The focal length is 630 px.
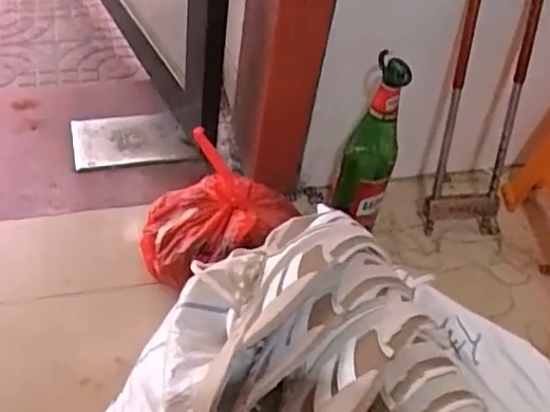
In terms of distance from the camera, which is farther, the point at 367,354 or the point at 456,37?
the point at 456,37

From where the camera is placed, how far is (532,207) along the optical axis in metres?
1.08

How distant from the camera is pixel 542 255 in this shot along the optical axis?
39.58 inches

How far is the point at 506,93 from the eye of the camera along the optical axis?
3.279ft

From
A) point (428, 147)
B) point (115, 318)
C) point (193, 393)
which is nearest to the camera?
point (193, 393)

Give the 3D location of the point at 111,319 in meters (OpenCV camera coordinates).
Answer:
(-0.203, 0.141, 0.768)

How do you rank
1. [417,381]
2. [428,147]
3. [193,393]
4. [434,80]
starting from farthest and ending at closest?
[428,147] → [434,80] → [193,393] → [417,381]

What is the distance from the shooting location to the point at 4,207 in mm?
894

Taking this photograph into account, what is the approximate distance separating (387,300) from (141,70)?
79.9 cm

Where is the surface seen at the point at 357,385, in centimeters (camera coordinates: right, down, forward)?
(6.5, 14.5, 52.5)

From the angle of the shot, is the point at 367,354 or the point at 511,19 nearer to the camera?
the point at 367,354

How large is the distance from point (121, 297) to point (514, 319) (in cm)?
54.8

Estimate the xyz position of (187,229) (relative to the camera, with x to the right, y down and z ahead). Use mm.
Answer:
(-114, 31, 812)

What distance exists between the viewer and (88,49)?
1.25 metres

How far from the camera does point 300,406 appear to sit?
0.55 metres

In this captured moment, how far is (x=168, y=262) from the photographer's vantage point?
0.79 metres

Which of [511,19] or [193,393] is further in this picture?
[511,19]

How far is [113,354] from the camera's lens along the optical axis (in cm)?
74.1

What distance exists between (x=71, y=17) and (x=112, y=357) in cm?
75.0

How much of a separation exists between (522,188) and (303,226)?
567mm

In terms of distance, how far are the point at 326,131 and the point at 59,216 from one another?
44.1 cm

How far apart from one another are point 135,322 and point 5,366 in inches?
6.29

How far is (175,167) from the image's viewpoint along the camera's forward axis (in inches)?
39.79
